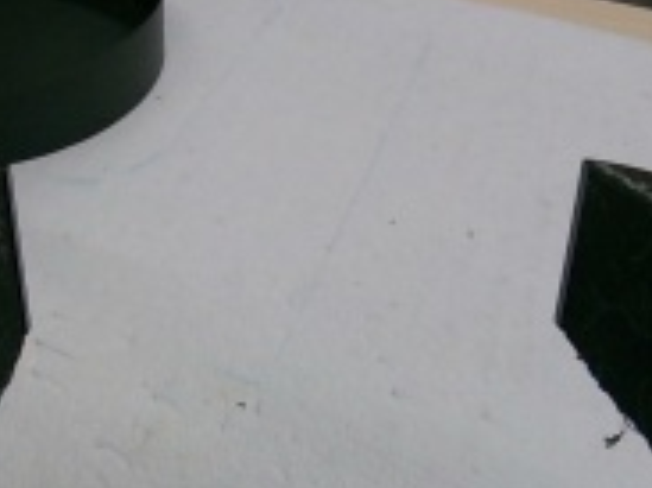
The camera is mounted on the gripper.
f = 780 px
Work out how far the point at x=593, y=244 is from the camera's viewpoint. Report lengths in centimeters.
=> 11.0 cm
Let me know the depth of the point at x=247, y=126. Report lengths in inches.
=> 11.6 in
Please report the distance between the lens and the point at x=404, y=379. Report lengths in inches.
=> 8.5 in
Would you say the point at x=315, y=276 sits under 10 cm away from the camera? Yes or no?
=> no
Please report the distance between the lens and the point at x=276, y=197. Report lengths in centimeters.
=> 26.5 cm
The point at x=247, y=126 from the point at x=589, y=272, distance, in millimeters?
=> 200 mm
